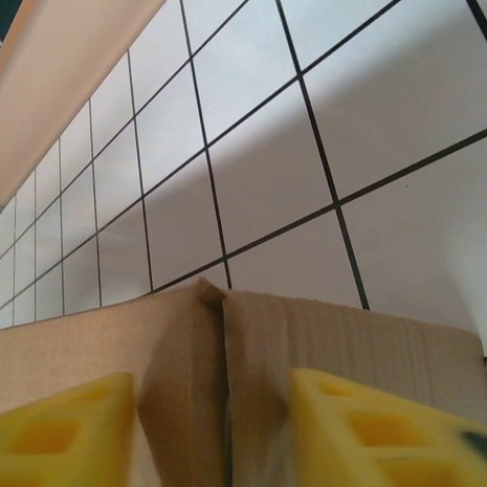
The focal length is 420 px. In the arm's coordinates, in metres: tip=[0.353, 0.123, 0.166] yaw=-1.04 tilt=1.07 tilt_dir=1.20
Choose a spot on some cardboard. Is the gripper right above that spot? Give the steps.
Cardboard: at (426, 363)
Spot straight below the gripper: (211, 392)
Error right in the picture ≈ 0.013 m
Error up in the picture ≈ 0.005 m
Picture right, in the arm's axes = (cos(yaw), sin(yaw)) = (cos(-1.04), sin(-1.04)) = (0.506, -0.862)
Picture up, in the arm's axes = (-sin(yaw), cos(yaw)) = (0.862, 0.506)
Move = error right · picture right + error up · picture up = 0.013 · (0.506, -0.862) + 0.005 · (0.862, 0.506) = (0.011, -0.009) m
Target = tip + move = (0.353, 0.123) + (0.011, -0.009) = (0.364, 0.114) m
Distance to move = √(0.011² + (-0.009)²) = 0.014 m
Lined up (within 0.02 m)? 0.014 < 0.02, so yes
